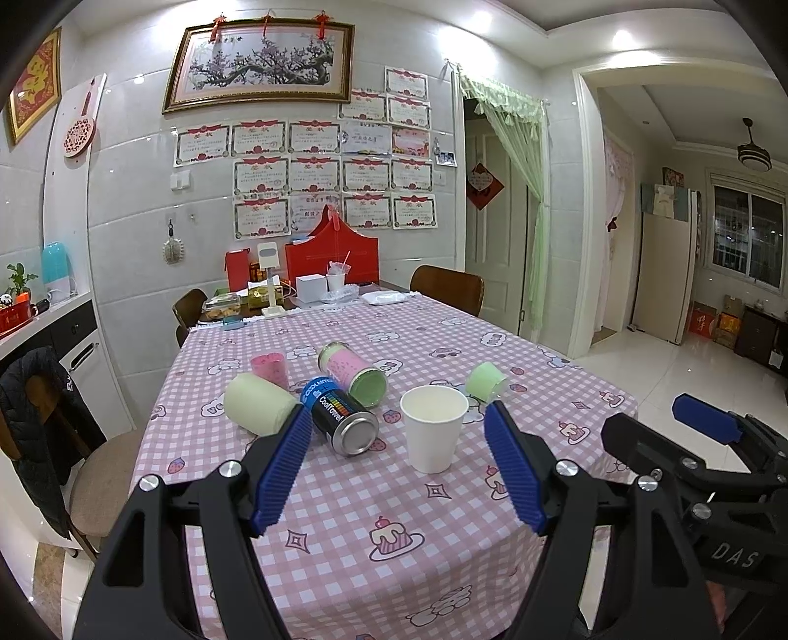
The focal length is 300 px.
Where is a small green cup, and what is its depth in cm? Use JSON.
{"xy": [485, 379], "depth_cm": 44.5}
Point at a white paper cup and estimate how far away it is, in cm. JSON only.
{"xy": [434, 427], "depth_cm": 29.2}
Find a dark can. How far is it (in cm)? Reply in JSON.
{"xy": [340, 416], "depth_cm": 33.8}
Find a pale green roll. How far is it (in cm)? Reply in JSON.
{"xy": [259, 411], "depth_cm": 34.7}
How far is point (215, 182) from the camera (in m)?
1.104
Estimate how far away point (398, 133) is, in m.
1.427
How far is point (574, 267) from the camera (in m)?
2.061
